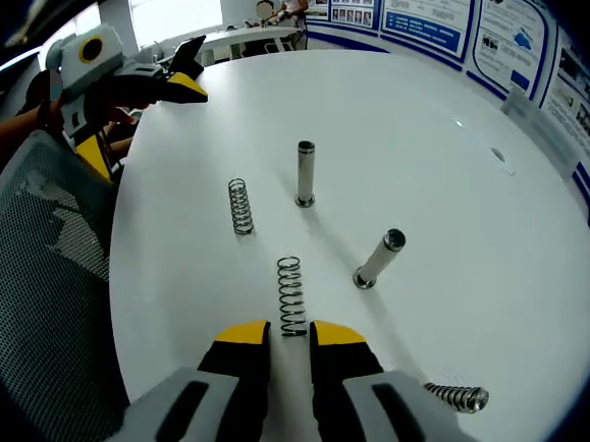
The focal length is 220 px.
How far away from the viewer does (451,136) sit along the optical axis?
0.865ft

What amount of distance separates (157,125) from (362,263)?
367 millimetres

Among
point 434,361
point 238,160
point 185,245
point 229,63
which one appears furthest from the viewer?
point 229,63

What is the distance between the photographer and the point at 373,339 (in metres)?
0.119

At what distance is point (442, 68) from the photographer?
133.2 cm

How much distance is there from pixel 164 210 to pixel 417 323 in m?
0.235

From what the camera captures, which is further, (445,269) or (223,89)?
(223,89)

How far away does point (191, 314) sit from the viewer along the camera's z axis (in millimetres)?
128

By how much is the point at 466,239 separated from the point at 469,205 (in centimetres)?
5.3

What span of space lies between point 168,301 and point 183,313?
0.054ft

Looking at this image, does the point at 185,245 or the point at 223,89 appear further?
the point at 223,89

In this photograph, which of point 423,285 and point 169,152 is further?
point 169,152

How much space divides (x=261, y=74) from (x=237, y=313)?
46.7 centimetres

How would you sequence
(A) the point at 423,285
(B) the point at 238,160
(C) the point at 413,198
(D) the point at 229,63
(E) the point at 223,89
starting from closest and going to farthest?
(A) the point at 423,285
(C) the point at 413,198
(B) the point at 238,160
(E) the point at 223,89
(D) the point at 229,63

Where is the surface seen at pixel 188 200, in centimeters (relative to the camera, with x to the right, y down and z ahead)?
(-10.2, -2.0, 18.7)

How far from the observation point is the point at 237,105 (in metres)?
0.298

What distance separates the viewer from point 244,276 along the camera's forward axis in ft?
0.477

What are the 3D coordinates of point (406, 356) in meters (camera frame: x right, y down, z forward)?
(0.075, 0.091, 0.109)

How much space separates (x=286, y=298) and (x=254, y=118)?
23.9 centimetres

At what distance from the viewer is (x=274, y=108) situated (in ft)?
0.939

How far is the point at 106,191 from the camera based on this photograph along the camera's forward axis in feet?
0.635

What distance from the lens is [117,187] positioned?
0.678 feet

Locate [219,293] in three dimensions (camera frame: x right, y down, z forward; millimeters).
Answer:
(-52, 51, 138)
